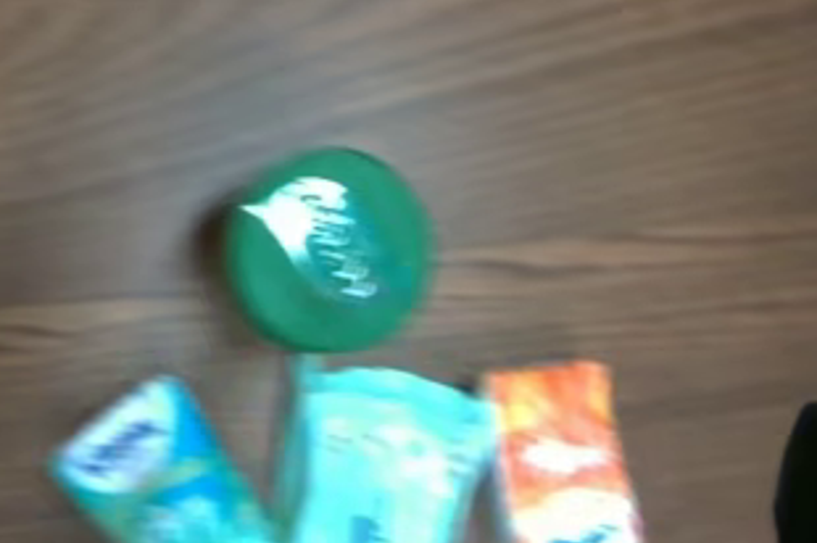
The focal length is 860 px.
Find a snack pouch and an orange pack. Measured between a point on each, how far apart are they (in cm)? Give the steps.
Snack pouch: at (146, 475), depth ≈ 29.7 cm
Orange pack: at (567, 502), depth ≈ 32.5 cm
Offset across the image ≈ 15.7 cm
Depth offset = 32.5 - 29.7 = 2.8 cm
Total distance = sqrt(offset across the image^2 + depth offset^2) = sqrt(15.7^2 + 2.8^2) = 15.9 cm
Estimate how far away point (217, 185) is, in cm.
35.2
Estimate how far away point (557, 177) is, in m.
0.38
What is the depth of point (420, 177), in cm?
36.7
